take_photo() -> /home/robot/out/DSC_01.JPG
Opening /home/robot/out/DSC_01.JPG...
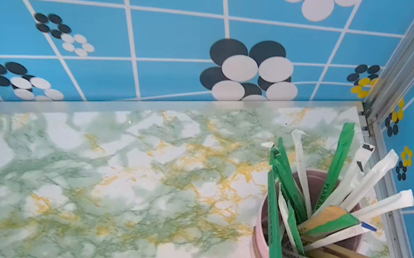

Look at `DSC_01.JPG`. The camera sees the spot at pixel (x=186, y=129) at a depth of fifty-seven centimetres.
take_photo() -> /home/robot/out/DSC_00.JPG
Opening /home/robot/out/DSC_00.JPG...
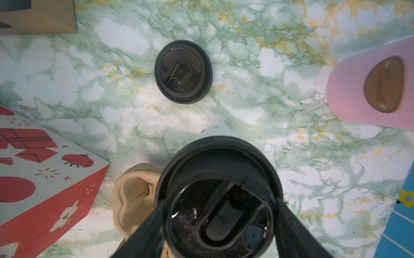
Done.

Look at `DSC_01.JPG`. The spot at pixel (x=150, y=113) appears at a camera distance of fifty-nine centimetres.
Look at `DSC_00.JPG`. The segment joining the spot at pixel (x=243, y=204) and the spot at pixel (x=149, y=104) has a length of twenty-two centimetres.
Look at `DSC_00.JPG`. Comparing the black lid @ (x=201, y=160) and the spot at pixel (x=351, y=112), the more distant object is the spot at pixel (x=351, y=112).
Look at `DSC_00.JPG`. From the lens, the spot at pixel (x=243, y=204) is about eight centimetres away.
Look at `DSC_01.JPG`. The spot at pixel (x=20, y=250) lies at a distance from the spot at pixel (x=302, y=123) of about forty-six centimetres.
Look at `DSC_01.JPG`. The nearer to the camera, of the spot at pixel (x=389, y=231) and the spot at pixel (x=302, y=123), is the spot at pixel (x=389, y=231).
